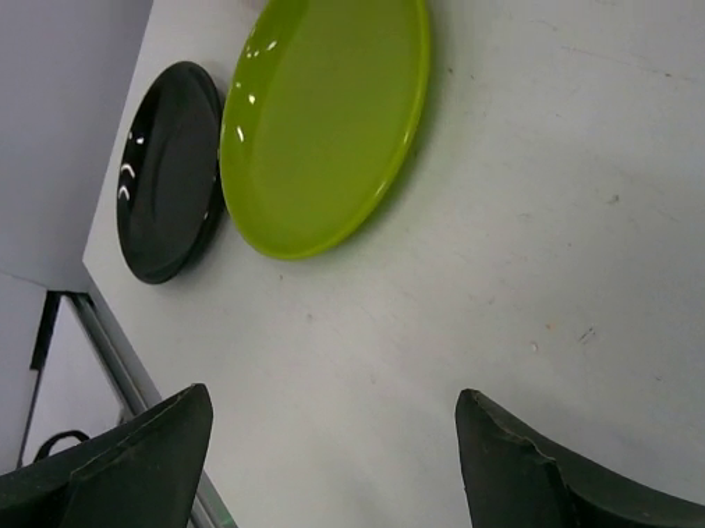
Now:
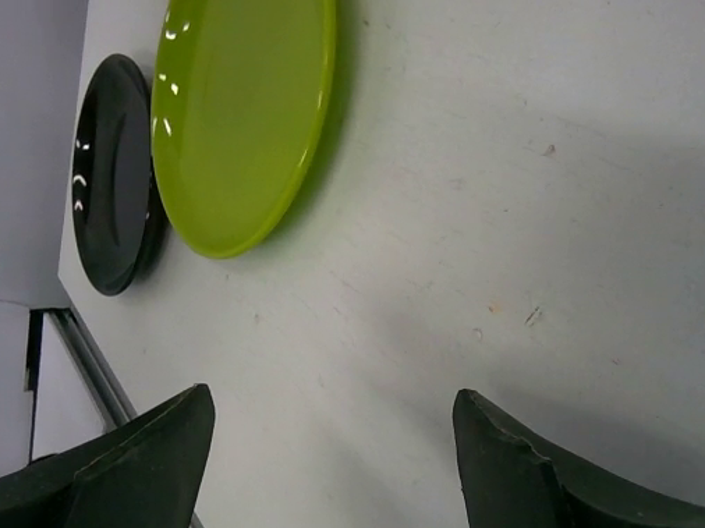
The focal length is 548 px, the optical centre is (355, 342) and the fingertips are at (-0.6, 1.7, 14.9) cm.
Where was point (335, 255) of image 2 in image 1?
[398, 268]
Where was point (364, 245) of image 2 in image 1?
[429, 262]
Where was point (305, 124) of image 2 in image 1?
[384, 151]
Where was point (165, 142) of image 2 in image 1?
[234, 148]
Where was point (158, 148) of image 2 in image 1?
[226, 152]
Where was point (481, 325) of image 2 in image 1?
[537, 339]
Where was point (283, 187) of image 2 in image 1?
[361, 204]
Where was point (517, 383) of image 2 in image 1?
[566, 393]
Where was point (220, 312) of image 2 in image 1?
[270, 310]
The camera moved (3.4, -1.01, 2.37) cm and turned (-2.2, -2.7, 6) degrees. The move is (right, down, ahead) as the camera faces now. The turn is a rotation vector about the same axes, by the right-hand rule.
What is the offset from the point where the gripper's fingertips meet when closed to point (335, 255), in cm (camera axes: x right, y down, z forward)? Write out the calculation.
Same point in image 1: (398, 268)
Lens distortion: small
Without the rotation = (398, 268) rotated by (2.2, 2.7, -6) degrees = (415, 241)
Parallax in x = 415 - 335 = 80 px
Pixels from centre = 415 - 355 = 60 px
Depth = (focal length * move right - pixels from centre * move ahead) / parallax = (548 * 3.4 - 60 * 2.37) / 80 = (1863.2 - 142.2) / 80 = 1721 / 80 = 21.5 cm
Right of the camera = (x - centre x) * depth / focal length = (335 - 355) * 21.5 / 548 = -0.8 cm
Down from the camera = (y - centre y) * depth / focal length = (255 - 342) * 21.5 / 548 = -3.4 cm
Offset = (right, down, depth) - fingertips = (-0.8, -3.4, 21.5) - (-0.6, 1.7, 14.9) = (-0.2, -5.1, 6.6) cm
Would closing now pinch that exact spot? no
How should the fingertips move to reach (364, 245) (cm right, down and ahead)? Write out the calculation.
Same point in image 1: (429, 262)
Lens distortion: small
Without the rotation = (429, 262) rotated by (2.2, 2.7, -6) degrees = (446, 231)
Parallax in x = 446 - 364 = 82 px
Pixels from centre = 446 - 355 = 91 px
Depth = (focal length * move right - pixels from centre * move ahead) / parallax = (548 * 3.4 - 91 * 2.37) / 82 = (1863.2 - 215.67) / 82 = 1647.53 / 82 = 20.1 cm
Right of the camera = (x - centre x) * depth / focal length = (364 - 355) * 20.1 / 548 = 0.3 cm
Down from the camera = (y - centre y) * depth / focal length = (245 - 342) * 20.1 / 548 = -3.6 cm
Offset = (right, down, depth) - fingertips = (0.3, -3.6, 20.1) - (-0.6, 1.7, 14.9) = (0.9, -5.3, 5.2) cm
Would closing now pinch that exact spot? no
